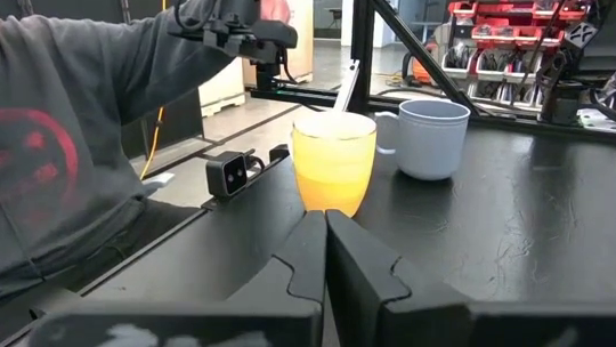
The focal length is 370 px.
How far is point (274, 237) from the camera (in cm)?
38.1
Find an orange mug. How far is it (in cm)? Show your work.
Location: (333, 162)
Edges: (292, 157), (372, 167)
Apparent size = sqrt((372 - 292)^2 + (167 - 157)^2) = 81 px
Real size ≈ 8.2 cm
Distance from the camera = focal length * real size / apparent size = 370 * 8.2 / 81 = 37.5 cm
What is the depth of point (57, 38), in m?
0.56
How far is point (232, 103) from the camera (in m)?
3.71
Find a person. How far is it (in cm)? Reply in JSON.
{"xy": [23, 150], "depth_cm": 52.2}
